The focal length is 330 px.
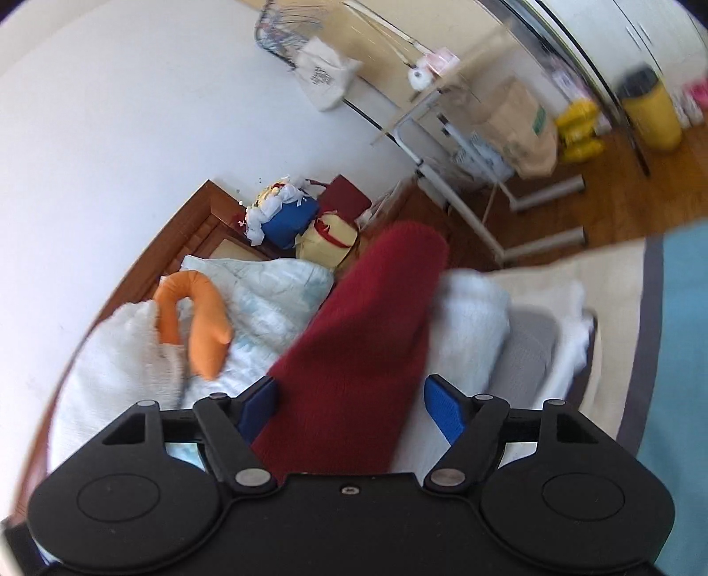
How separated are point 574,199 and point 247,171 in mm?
1311

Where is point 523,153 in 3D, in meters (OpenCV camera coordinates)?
(0.662, -0.574, 1.037)

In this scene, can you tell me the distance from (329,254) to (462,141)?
763 mm

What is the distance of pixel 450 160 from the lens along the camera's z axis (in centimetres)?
149.7

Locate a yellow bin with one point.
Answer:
[650,110]

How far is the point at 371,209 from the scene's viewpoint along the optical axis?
119.5cm

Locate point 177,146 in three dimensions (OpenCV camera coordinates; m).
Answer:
(-0.697, -0.631, 1.077)

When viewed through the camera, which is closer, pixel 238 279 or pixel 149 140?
pixel 238 279

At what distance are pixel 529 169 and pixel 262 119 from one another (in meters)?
1.169

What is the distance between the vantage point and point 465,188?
153.1 cm

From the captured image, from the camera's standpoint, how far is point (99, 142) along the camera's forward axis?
0.902 metres

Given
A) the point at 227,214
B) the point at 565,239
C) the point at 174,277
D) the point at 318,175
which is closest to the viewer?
the point at 174,277

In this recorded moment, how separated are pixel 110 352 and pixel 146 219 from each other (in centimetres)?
81.1

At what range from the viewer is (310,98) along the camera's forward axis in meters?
1.404

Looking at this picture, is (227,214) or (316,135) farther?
(316,135)

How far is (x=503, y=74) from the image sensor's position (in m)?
1.149

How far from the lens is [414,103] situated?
859 mm

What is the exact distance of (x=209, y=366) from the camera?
1.369ft

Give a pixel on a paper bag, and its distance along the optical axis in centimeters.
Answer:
[517,124], 97.2 centimeters
